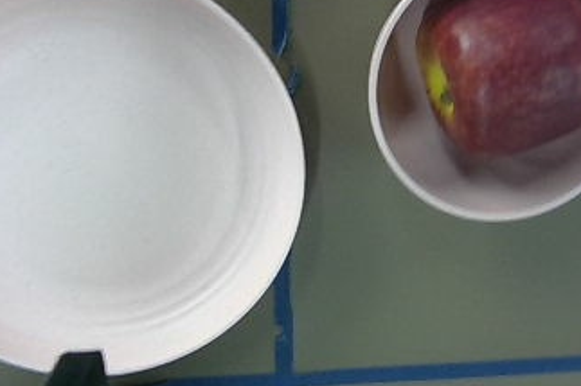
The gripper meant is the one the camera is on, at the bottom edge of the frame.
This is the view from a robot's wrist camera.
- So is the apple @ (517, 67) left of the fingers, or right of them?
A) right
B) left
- A
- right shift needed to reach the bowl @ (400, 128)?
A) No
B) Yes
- B
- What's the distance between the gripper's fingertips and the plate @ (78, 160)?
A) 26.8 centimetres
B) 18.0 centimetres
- A
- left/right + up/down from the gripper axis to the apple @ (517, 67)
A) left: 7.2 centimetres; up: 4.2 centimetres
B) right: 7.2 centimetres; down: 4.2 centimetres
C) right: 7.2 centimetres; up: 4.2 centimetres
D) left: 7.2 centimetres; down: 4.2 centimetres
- C
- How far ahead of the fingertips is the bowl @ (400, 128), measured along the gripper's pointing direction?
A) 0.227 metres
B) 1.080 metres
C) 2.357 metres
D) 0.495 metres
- A
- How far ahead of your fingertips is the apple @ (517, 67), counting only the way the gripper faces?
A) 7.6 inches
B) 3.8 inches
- A
